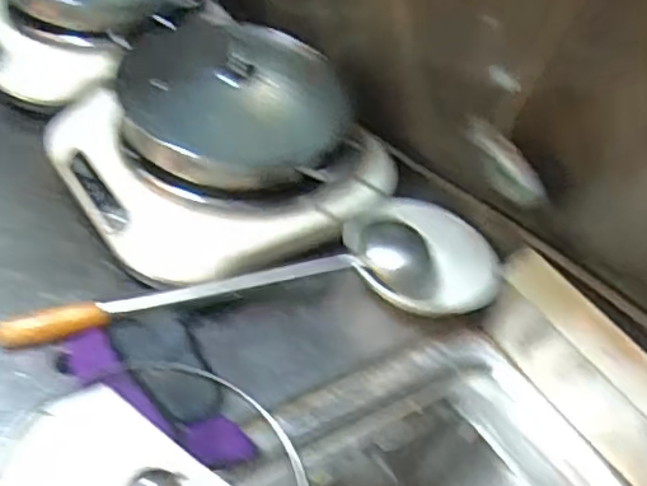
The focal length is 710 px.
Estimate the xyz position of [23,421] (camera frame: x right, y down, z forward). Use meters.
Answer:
(-0.254, 0.152, 0.570)

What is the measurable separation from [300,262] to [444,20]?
0.279 m

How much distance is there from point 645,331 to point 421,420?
0.687 ft

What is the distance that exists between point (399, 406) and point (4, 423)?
35.9 cm

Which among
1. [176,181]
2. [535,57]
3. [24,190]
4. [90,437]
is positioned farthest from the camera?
[24,190]

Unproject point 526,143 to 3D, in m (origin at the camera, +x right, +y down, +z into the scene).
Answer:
(0.184, -0.091, 0.679)

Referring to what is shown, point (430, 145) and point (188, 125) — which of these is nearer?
point (188, 125)

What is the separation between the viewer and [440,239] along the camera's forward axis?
76.7cm

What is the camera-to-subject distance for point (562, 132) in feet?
2.138

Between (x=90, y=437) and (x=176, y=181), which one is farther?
(x=176, y=181)

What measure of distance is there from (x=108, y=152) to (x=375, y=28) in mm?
332

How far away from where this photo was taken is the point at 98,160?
2.409 ft

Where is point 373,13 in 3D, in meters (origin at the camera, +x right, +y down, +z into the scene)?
(0.054, -0.258, 0.816)

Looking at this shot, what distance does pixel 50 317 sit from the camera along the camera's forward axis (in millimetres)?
633

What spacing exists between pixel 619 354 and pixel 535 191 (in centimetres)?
16.2

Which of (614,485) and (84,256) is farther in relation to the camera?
(84,256)

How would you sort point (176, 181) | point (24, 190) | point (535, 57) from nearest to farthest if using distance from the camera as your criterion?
point (535, 57) < point (176, 181) < point (24, 190)

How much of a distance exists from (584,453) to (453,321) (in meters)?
0.168

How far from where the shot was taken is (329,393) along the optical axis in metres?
0.673

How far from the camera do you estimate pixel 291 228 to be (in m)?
0.718

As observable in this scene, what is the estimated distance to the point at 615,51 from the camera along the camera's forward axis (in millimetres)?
592

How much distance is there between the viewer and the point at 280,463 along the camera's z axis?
0.612m

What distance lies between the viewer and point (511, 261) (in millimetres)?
728
